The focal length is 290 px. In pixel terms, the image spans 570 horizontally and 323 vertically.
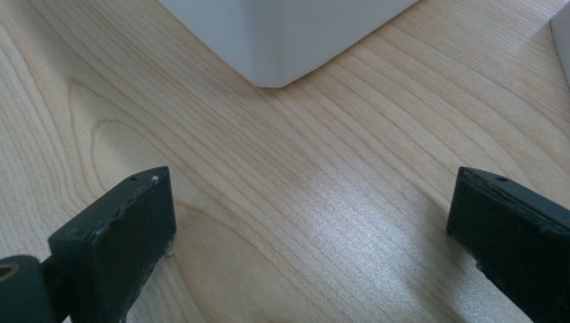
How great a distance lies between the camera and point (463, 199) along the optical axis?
0.258ft

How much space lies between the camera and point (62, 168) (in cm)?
11.0

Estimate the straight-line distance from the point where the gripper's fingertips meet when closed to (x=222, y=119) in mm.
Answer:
42

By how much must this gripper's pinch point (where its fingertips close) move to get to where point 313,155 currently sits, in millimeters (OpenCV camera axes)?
(2, -9, -2)

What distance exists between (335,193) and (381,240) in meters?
0.02

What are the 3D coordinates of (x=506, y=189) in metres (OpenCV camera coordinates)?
(0.053, 0.007, 0.069)

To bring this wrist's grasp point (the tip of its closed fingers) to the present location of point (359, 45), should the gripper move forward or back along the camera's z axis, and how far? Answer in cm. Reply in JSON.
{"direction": "forward", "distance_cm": 2.4}

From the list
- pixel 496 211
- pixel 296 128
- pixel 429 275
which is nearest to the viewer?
pixel 496 211

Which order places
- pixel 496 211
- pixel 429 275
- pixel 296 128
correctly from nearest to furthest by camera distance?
pixel 496 211
pixel 429 275
pixel 296 128

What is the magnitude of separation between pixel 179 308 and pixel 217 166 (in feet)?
0.16

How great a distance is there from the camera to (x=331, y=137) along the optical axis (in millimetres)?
114

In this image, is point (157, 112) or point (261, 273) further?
point (157, 112)

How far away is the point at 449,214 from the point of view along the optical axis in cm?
9.3

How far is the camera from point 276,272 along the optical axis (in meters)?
0.09

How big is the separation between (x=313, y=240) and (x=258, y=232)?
19 millimetres

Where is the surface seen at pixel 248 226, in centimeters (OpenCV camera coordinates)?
(-1.2, 2.2, 9.9)

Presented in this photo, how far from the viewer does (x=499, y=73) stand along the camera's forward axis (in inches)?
5.05

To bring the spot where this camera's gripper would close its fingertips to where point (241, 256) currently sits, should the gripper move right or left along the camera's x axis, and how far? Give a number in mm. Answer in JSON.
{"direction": "left", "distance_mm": 23}

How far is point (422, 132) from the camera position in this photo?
0.377 feet

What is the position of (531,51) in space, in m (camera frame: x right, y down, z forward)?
(0.114, -0.050, 0.134)

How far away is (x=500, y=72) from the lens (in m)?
0.13

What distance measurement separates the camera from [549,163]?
108 mm

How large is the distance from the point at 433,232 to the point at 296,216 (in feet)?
0.15

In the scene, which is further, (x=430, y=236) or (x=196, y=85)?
(x=196, y=85)

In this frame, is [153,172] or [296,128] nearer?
[153,172]
